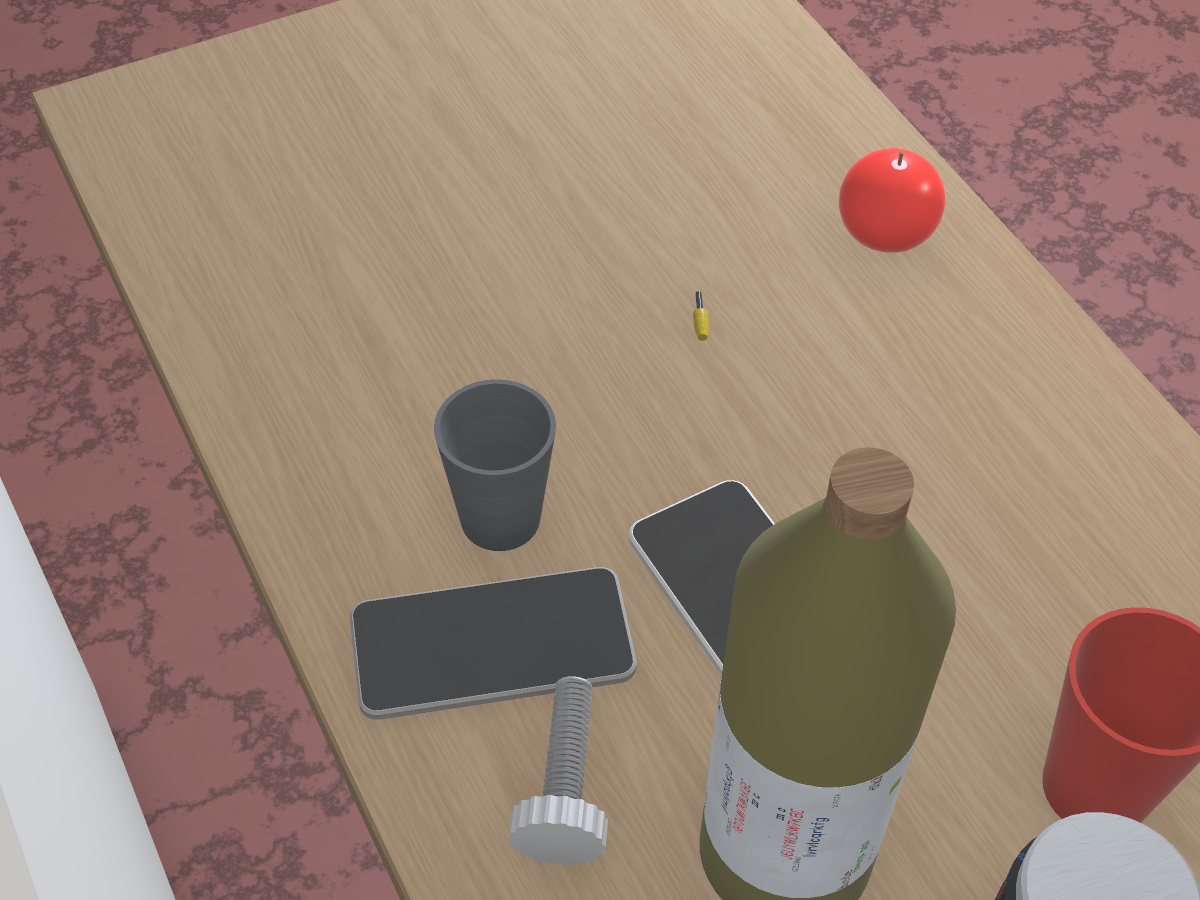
<question>What's the camera's distance to the bottle seen at x=823, y=689 in cm? Return JSON.</question>
<answer>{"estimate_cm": 64.4}</answer>
<question>What's the camera's distance to the cup seen at x=496, y=442 in cm? Return JSON.</question>
<answer>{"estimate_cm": 96.0}</answer>
<question>What's the camera's distance to the phone seen at x=489, y=642 in cm? Return JSON.</question>
<answer>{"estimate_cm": 91.6}</answer>
